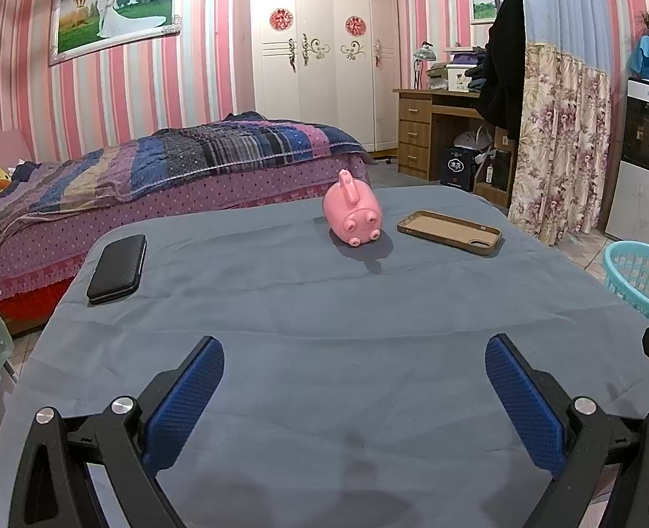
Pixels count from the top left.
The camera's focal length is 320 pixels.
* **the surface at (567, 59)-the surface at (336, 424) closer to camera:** The surface at (336, 424)
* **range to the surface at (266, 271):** 0.389 meters
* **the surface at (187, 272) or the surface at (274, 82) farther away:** The surface at (274, 82)
